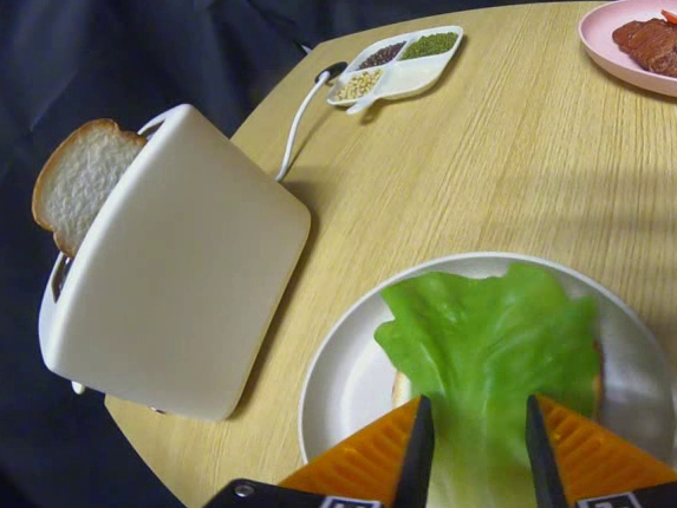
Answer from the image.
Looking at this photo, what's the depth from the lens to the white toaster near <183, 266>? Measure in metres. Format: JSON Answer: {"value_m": 0.25}
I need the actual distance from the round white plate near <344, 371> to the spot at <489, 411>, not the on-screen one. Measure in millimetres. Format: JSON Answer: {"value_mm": 115}
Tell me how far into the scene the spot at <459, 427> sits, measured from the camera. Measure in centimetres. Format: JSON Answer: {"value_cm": 14}
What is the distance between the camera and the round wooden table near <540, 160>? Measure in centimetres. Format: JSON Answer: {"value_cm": 25}
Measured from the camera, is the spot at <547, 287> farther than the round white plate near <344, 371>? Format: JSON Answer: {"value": false}
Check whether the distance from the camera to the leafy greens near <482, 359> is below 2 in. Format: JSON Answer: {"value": false}
